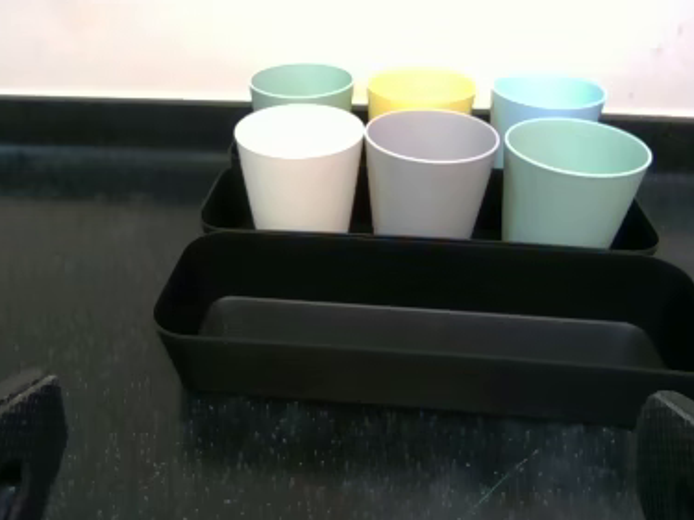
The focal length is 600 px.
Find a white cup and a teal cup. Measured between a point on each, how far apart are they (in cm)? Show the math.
White cup: pixel (300, 139), depth ≈ 41.5 cm
Teal cup: pixel (550, 176), depth ≈ 34.3 cm
Gap in the image plane ≈ 14.9 cm
Depth gap = 41.5 - 34.3 = 7.2 cm
Distance = √(gap in the image plane² + depth gap²) = √(14.9² + 7.2²) = 16.5 cm
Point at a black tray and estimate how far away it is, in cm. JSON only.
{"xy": [435, 324], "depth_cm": 35.1}
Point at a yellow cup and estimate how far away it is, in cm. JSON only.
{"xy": [411, 82], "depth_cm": 50.8}
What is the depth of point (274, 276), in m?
0.361
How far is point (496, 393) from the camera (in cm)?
28.2
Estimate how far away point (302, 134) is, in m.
0.416
